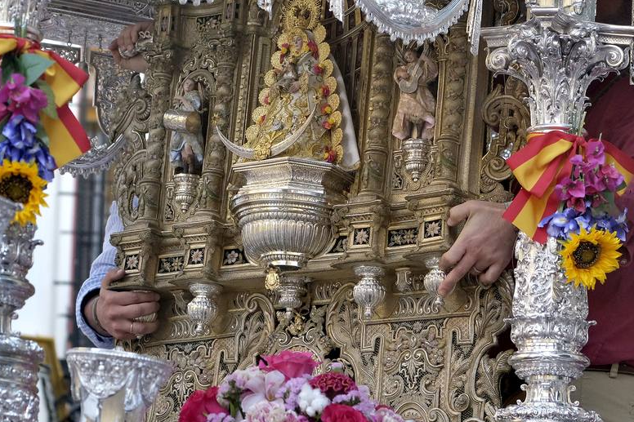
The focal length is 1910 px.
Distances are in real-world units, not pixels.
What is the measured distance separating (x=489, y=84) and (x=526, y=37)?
2.08ft

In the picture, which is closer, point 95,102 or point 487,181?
point 487,181

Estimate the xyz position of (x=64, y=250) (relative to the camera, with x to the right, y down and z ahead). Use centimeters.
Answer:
(-177, 28, 1347)

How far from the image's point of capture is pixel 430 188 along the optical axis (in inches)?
224

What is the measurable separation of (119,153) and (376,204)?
125cm

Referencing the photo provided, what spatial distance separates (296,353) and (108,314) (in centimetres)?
150

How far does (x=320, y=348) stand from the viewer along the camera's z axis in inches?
237

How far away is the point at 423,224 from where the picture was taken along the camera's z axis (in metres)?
5.70

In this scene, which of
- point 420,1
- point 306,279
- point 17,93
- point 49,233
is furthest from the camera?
point 49,233

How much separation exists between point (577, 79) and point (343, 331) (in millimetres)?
1243

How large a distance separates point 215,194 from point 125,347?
24.9 inches

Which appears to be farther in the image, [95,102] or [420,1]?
[95,102]

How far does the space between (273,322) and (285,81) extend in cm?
78

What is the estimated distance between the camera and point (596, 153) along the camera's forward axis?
5.04 metres

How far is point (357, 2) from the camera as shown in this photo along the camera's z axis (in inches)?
199

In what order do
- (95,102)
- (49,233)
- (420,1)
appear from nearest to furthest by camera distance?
(420,1)
(95,102)
(49,233)

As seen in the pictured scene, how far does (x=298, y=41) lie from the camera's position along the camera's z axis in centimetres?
606

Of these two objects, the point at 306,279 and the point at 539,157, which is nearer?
the point at 539,157

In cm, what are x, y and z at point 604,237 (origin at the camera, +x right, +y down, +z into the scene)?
(76, 7, 502)

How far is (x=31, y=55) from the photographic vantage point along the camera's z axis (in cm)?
440

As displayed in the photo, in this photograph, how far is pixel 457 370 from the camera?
223 inches

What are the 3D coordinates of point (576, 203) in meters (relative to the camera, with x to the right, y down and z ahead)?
(0.69, -0.02, 5.04)

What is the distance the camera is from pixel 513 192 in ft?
18.7
